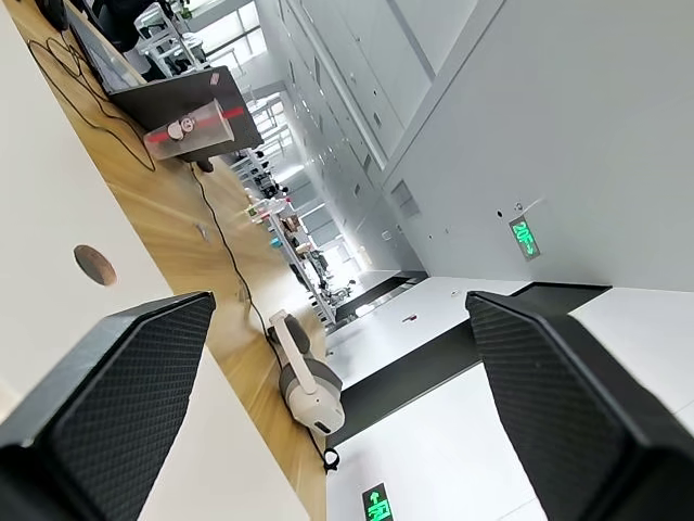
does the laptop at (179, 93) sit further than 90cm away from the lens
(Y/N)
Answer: N
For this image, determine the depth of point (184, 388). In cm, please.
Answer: 8.9
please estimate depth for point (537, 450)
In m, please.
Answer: 0.071
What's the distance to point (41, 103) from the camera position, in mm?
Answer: 396
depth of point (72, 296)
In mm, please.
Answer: 285
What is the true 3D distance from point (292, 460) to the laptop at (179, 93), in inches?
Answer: 28.8
